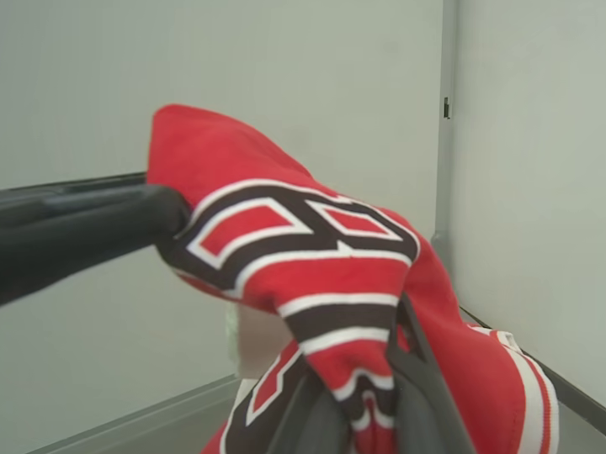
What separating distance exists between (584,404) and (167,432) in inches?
28.71

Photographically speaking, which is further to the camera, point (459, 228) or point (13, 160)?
point (459, 228)

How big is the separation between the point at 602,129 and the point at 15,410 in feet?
3.03

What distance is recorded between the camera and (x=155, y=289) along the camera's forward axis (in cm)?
63.6

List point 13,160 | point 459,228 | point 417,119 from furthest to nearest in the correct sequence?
1. point 459,228
2. point 417,119
3. point 13,160

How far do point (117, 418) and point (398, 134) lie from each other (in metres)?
0.67

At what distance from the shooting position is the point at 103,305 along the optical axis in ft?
2.05

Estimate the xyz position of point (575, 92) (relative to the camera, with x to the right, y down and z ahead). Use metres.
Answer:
(0.390, -0.200, 0.545)

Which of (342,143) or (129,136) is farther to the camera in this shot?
(342,143)

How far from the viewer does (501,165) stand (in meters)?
0.71

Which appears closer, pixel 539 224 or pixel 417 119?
pixel 539 224

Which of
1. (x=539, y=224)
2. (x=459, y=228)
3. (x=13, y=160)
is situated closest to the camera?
(x=13, y=160)

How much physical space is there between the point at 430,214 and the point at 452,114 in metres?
0.20

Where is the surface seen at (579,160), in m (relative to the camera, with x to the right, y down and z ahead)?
(0.410, -0.107, 0.553)

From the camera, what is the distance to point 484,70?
0.71 meters

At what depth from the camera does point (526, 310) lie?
27.62 inches

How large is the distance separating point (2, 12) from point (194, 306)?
1.342 ft

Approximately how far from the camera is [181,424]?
709mm

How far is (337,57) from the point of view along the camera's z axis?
2.168 feet

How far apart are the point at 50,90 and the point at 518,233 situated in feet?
2.35

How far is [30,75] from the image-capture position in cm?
54.9

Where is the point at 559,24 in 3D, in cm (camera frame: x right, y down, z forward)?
(36.4, -29.6, 55.5)

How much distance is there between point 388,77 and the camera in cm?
70.1
